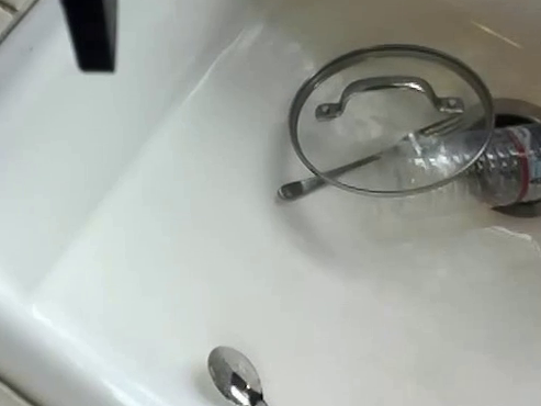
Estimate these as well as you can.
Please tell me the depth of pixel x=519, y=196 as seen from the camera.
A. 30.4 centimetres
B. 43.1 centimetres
B
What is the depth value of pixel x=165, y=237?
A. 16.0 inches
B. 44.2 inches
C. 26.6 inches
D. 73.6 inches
A
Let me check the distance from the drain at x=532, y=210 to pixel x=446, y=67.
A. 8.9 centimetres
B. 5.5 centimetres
A
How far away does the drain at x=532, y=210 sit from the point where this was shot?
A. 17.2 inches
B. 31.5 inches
A
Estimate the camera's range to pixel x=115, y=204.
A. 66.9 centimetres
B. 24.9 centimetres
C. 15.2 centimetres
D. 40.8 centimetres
D
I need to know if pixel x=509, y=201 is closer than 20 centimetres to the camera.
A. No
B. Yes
A
